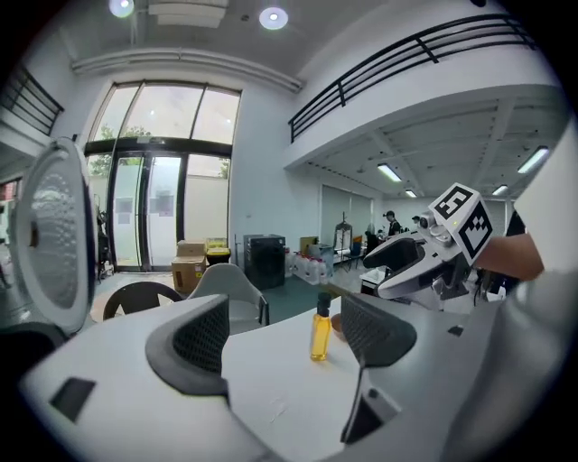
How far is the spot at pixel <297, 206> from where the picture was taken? 389 cm
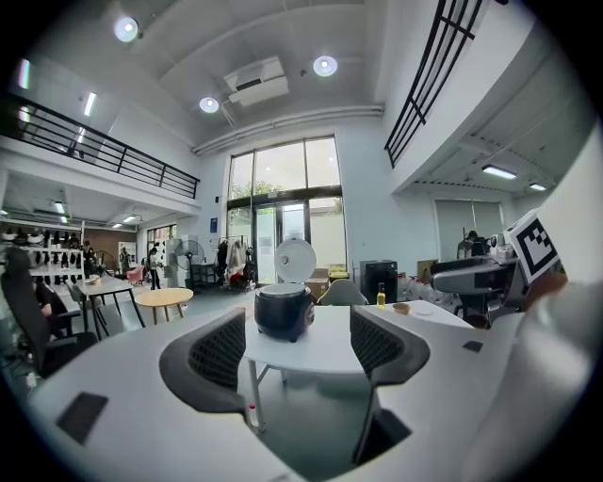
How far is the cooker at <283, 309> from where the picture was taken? 60 cm
